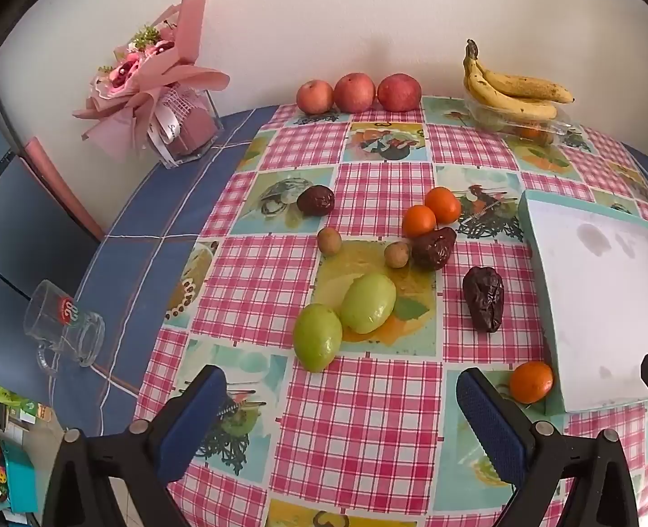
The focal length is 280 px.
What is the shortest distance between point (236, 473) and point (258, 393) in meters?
0.08

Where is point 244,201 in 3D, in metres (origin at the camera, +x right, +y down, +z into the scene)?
(-0.109, -0.085, 0.361)

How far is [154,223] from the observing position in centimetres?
39.4

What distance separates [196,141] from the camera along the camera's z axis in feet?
1.52

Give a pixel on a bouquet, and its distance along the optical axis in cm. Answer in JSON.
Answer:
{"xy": [153, 89], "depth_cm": 28.0}

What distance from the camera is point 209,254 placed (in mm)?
317

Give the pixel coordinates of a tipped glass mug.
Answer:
(63, 324)

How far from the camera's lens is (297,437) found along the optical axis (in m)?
0.18

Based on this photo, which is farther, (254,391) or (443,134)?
(443,134)

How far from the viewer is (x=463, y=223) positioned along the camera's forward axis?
0.878ft

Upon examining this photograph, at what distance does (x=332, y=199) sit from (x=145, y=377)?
28.7 cm

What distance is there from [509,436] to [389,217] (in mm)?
258

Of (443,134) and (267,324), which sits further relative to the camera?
(443,134)

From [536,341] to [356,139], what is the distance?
0.35m

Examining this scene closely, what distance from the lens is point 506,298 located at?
0.21 m

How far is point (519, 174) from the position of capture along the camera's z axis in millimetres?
286

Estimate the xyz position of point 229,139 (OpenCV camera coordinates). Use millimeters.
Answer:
(-190, -249, 492)

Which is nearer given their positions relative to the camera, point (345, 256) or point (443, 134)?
point (345, 256)

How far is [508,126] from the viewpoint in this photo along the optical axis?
1.066ft
